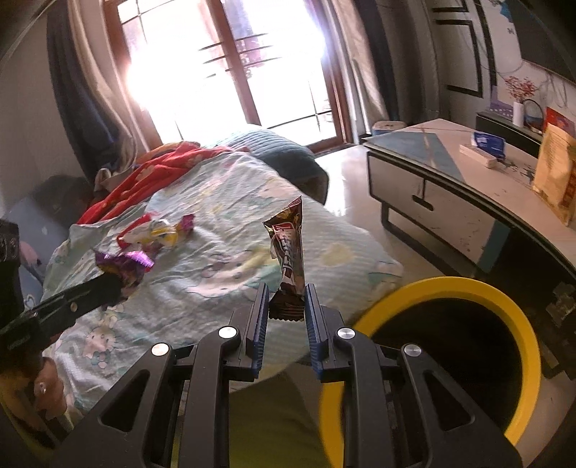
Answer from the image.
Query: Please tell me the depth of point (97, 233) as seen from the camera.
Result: 0.464m
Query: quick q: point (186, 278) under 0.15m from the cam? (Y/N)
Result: N
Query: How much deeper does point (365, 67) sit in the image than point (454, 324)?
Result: 1.096m
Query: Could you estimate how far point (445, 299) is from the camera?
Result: 0.216m
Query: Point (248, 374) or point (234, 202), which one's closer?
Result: point (248, 374)
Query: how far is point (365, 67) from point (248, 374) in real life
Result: 1.997m
